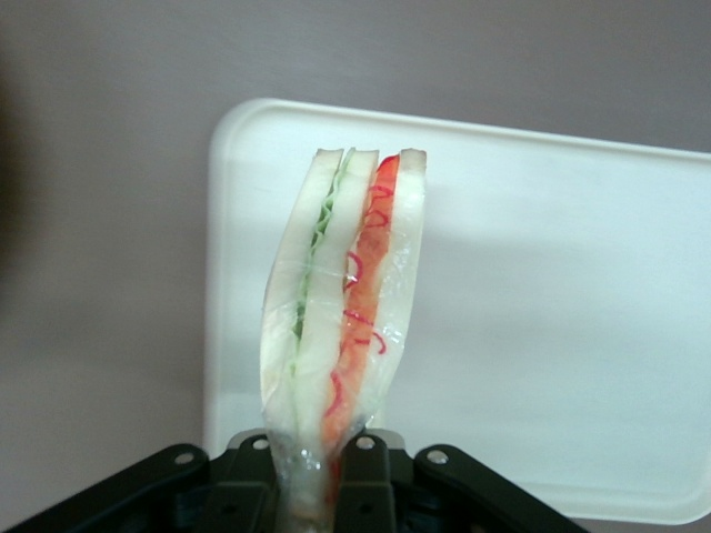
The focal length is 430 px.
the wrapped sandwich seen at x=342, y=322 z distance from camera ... 129 millimetres
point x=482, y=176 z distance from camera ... 263 millimetres
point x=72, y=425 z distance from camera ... 305 millimetres
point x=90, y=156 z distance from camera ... 257 millimetres
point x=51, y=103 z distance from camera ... 249 millimetres
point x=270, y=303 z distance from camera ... 134 millimetres
